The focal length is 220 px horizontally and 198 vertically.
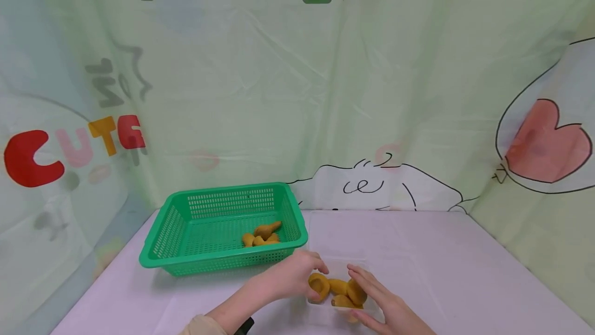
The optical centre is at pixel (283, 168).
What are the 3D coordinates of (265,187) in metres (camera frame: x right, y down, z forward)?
(-0.056, 0.064, 0.682)

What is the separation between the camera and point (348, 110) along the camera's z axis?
53.2 cm

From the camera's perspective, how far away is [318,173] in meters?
0.639

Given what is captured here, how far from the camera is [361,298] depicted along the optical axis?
424mm

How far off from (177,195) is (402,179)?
2.156 feet

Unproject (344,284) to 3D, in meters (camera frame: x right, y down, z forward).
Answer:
(0.121, 0.255, 0.442)

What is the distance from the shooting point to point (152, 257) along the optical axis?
1.470 ft

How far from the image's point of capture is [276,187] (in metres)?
0.680

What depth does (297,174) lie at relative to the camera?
63.5 cm

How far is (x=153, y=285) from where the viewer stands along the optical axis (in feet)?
1.583

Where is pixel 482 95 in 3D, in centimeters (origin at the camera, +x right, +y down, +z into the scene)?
(45.9, -18.4, 51.2)

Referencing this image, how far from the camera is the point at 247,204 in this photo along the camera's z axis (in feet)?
2.262

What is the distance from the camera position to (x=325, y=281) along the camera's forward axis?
1.549 ft

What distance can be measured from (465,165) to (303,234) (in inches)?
19.64

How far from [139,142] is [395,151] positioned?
2.243ft

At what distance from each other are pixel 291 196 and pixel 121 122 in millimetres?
482

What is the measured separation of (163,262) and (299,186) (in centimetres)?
39.3

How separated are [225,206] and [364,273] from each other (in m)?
0.435
